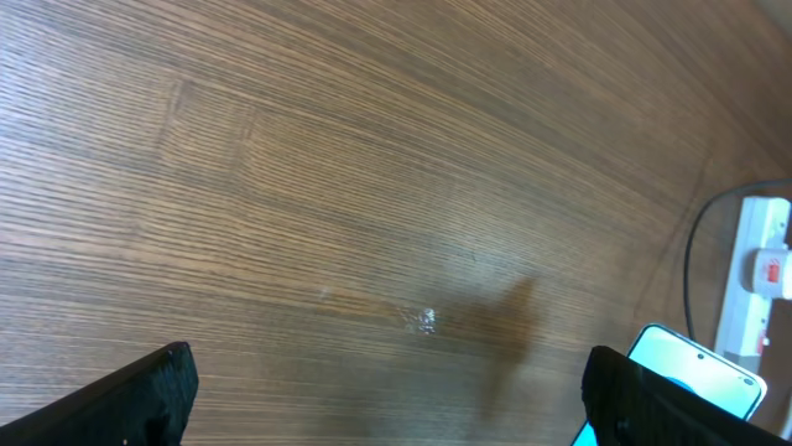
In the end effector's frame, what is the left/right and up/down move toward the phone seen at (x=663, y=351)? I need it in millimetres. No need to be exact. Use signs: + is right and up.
175, -117
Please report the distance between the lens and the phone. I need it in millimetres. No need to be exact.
260
